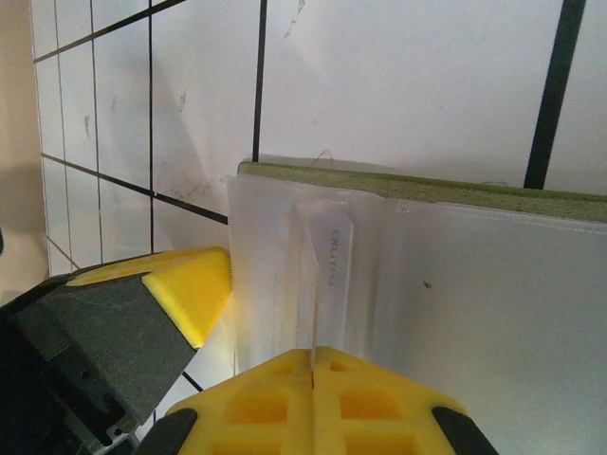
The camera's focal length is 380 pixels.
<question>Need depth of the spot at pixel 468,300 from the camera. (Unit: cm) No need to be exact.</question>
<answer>8 centimeters</answer>
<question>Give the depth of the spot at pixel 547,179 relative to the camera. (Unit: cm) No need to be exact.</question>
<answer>8 centimeters</answer>
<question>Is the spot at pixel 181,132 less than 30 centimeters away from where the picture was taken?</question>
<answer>yes</answer>
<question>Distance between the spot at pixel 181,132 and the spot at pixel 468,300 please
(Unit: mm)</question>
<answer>160 millimeters</answer>
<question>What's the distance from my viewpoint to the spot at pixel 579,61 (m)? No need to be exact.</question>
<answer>0.07 meters</answer>
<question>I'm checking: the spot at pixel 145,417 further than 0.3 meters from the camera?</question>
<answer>no</answer>
